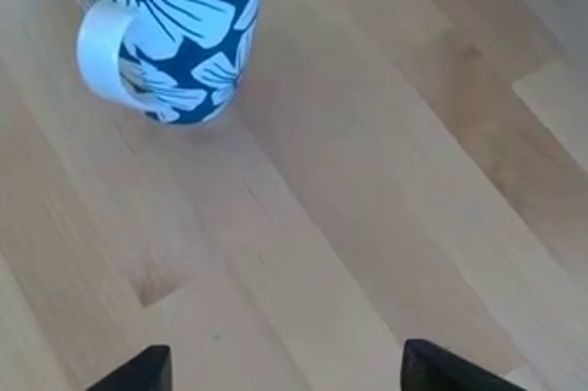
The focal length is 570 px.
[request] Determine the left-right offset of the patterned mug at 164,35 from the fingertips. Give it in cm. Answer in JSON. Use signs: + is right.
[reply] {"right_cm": -3.9}
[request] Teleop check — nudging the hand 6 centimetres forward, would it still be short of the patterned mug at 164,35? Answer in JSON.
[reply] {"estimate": true}
